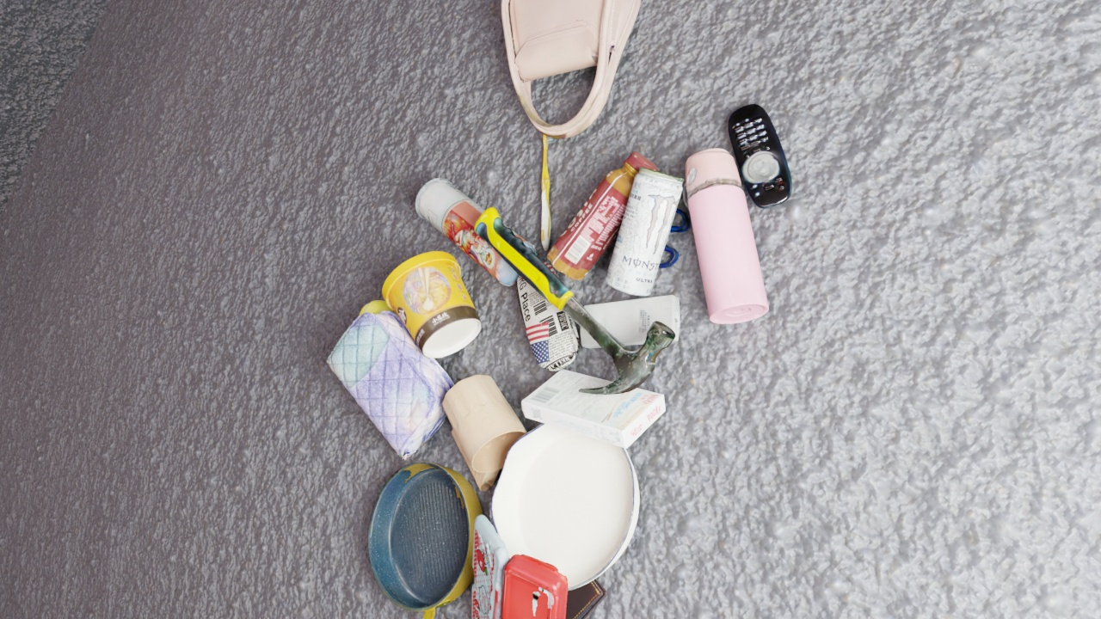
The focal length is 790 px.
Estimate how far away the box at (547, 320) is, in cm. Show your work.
Edges: (522, 277), (553, 371)
Actual size across the line of sight ≈ 13.1 cm
Size in pixels = √((553 − 522)² + (371 − 277)²) = 99 px
Distance from the camera = focal length × actual size ÷ size in pixels = 790 × 13.1 ÷ 99 = 104.5 cm
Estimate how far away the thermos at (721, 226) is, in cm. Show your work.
Edges: (704, 149), (741, 322)
Actual size across the line of sight ≈ 20.3 cm
Size in pixels = √((741 − 704)² + (322 − 149)²) = 177 px
Distance from the camera = focal length × actual size ÷ size in pixels = 790 × 20.3 ÷ 177 = 90.6 cm
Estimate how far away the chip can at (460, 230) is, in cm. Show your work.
Edges: (417, 193), (517, 276)
Actual size across the line of sight ≈ 18.8 cm
Size in pixels = √((517 − 417)² + (276 − 193)²) = 130 px
Distance from the camera = focal length × actual size ÷ size in pixels = 790 × 18.8 ÷ 130 = 114.2 cm
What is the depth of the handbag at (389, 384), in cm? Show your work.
Edges: (352, 322), (436, 430)
Actual size across the line of sight ≈ 20.0 cm
Size in pixels = √((436 − 352)² + (430 − 322)²) = 137 px
Distance from the camera = focal length × actual size ÷ size in pixels = 790 × 20.0 ÷ 137 = 115.3 cm
